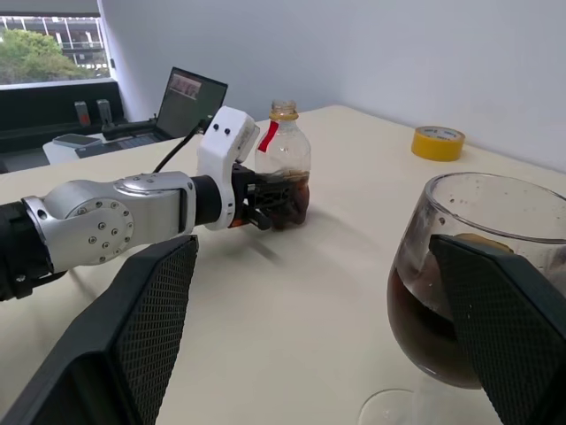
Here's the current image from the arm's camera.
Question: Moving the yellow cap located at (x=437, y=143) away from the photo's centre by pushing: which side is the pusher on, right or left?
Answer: left

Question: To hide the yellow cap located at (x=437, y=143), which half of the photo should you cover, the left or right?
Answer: right

